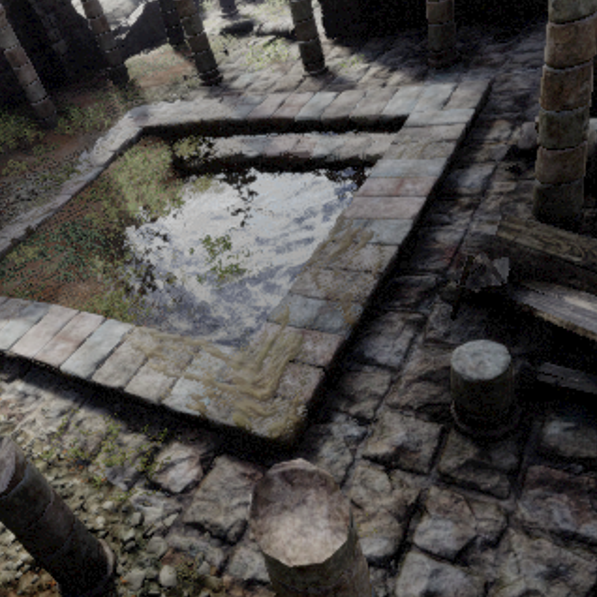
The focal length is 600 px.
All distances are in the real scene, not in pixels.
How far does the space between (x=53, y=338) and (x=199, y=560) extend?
4815 millimetres

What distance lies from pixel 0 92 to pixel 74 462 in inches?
604

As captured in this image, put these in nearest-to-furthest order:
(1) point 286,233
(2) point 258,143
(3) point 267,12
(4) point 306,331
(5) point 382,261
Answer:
1. (4) point 306,331
2. (5) point 382,261
3. (1) point 286,233
4. (2) point 258,143
5. (3) point 267,12

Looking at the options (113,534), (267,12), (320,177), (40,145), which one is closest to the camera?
(113,534)

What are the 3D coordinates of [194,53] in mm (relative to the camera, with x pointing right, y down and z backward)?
(-3175, -7182, -17853)

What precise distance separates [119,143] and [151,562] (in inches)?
481

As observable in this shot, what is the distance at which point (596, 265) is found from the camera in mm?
7957

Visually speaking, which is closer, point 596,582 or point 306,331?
point 596,582

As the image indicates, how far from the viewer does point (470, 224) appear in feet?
32.7

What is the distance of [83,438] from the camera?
807 cm

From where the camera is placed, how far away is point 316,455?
7.21 m

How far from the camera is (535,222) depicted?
8633mm

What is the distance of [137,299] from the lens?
35.1 ft

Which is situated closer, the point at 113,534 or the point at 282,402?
the point at 113,534

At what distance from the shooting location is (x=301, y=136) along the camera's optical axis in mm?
14536

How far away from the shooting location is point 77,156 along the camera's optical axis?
15924 millimetres

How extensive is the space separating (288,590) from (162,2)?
881 inches

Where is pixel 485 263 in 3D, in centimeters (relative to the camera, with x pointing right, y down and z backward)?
(227, -41, -798)

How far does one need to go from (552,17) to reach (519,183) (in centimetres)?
352

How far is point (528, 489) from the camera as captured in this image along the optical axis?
6360 mm

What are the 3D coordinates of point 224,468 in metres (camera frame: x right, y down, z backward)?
(-0.95, 2.11, -7.27)

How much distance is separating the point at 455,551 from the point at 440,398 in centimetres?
194
